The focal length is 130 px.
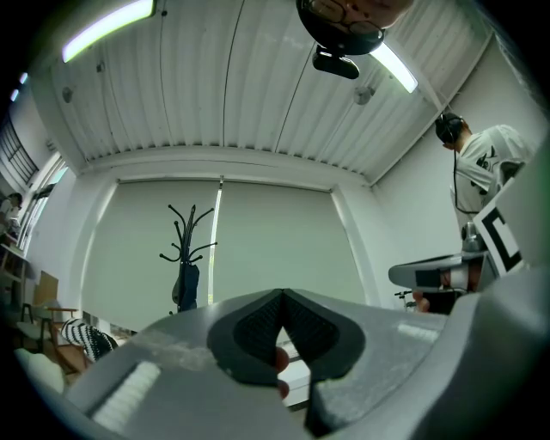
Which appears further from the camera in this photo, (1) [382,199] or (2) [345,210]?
(1) [382,199]

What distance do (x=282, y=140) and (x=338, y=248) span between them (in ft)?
5.22

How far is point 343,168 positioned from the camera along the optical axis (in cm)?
204.3

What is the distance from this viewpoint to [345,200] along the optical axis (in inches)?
69.33

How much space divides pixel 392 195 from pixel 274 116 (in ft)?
7.57

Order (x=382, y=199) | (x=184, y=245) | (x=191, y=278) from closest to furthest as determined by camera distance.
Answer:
(x=191, y=278)
(x=184, y=245)
(x=382, y=199)

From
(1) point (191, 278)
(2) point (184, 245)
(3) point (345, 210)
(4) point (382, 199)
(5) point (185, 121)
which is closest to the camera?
(1) point (191, 278)

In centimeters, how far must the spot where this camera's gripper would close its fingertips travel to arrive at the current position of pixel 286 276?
121.9

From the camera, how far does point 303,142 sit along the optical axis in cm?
158.4

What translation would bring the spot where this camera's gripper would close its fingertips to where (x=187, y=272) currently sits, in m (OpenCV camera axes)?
(-0.499, 0.215, 0.479)

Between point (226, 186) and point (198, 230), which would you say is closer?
point (198, 230)

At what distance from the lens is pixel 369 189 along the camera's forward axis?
2.19 metres

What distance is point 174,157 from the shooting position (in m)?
1.28

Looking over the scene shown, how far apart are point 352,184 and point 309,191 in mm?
865

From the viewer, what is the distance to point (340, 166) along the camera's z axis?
1.99 metres

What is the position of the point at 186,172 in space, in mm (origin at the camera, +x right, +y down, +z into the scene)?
(-1205, -664, 1406)

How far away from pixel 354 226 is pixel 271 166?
1378mm

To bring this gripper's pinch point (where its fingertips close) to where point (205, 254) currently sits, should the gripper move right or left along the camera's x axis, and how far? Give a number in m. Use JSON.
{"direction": "left", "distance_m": 0.706}

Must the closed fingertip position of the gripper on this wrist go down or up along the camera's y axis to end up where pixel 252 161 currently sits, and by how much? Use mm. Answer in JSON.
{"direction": "up", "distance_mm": 857}

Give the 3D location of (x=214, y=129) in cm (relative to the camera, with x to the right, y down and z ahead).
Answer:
(-77.9, -114.0, 126.8)

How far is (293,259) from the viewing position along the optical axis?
1338mm

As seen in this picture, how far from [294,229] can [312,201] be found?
0.58 m

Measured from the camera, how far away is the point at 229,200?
147.9 centimetres

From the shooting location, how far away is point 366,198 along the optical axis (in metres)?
2.00

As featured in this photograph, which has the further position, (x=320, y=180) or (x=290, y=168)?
(x=320, y=180)

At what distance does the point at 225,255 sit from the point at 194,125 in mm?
1562

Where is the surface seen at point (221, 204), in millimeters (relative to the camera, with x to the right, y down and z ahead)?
(-669, -214, 1422)
